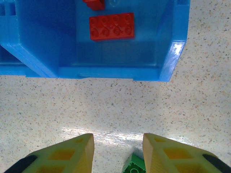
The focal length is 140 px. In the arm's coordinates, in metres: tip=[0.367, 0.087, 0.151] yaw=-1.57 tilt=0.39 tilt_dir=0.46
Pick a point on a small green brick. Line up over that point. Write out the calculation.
Small green brick: pixel (134, 166)
Where the gripper would land: (132, 99)
Error right in the picture ≈ 0.004 m
Error up in the picture ≈ -0.108 m
Picture right, in the arm's axes = (cos(yaw), sin(yaw)) = (cos(-1.57), sin(-1.57)) = (0.001, -1.000)
Picture up, in the arm's axes = (-sin(yaw), cos(yaw)) = (1.000, 0.001)
Move = error right × picture right + error up × picture up = 0.004 × (0.001, -1.000) + (-0.108) × (1.000, 0.001) = (-0.108, -0.004) m
Goal = tip + move = (0.367, 0.087) + (-0.108, -0.004) = (0.259, 0.083) m
Length of the move = √((-0.108)² + (-0.004)²) = 0.108 m
Already lined up (within 0.02 m)? 0.108 ≥ 0.02, so no
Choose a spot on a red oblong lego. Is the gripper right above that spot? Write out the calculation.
Red oblong lego: pixel (112, 26)
Where the gripper would land: (132, 99)
Error right in the picture ≈ -0.027 m
Error up in the picture ≈ 0.107 m
Picture right, in the arm's axes = (cos(yaw), sin(yaw)) = (cos(-1.57), sin(-1.57)) = (0.001, -1.000)
Picture up, in the arm's axes = (-sin(yaw), cos(yaw)) = (1.000, 0.001)
Move = error right × picture right + error up × picture up = -0.027 × (0.001, -1.000) + 0.107 × (1.000, 0.001) = (0.107, 0.027) m
Goal = tip + move = (0.367, 0.087) + (0.107, 0.027) = (0.474, 0.114) m
Length of the move = √(0.107² + 0.027²) = 0.110 m
Lined up (within 0.02 m)? 0.110 ≥ 0.02, so no
